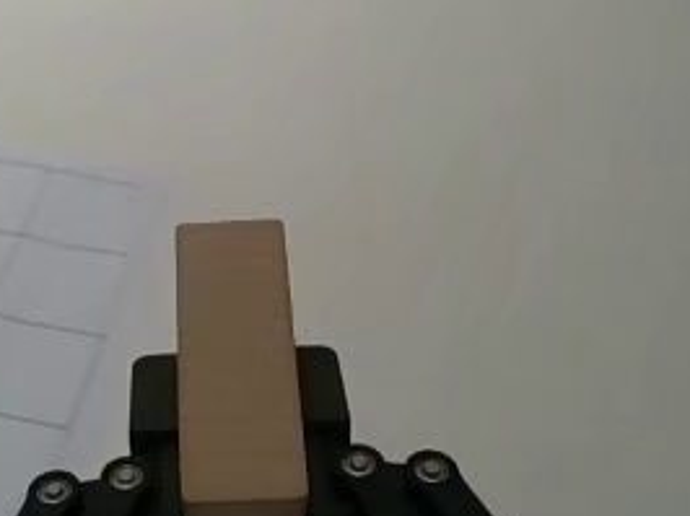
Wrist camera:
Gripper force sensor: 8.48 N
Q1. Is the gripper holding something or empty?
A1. holding something

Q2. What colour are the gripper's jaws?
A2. The gripper's jaws are black.

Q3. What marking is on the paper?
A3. grid lines

Q4. Which one is deeper in the image, point x=328, y=366 or point x=278, y=211?
A4. Point x=278, y=211

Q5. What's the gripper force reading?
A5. 8.48 N

